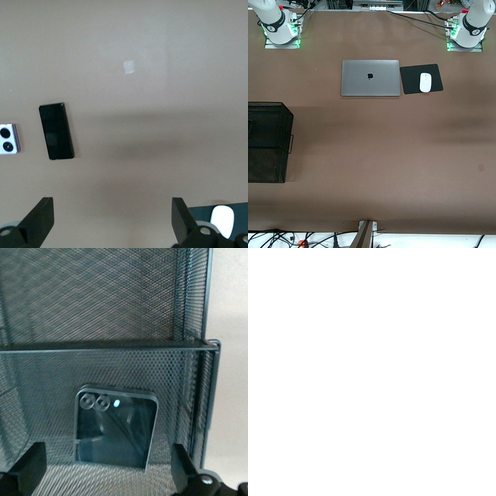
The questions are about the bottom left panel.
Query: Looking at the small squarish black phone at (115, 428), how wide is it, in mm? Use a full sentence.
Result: In reality, the small squarish black phone at (115, 428) is 72 mm wide.
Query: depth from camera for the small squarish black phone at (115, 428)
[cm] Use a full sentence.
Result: The distance from the camera to the small squarish black phone at (115, 428) is 19 cm.
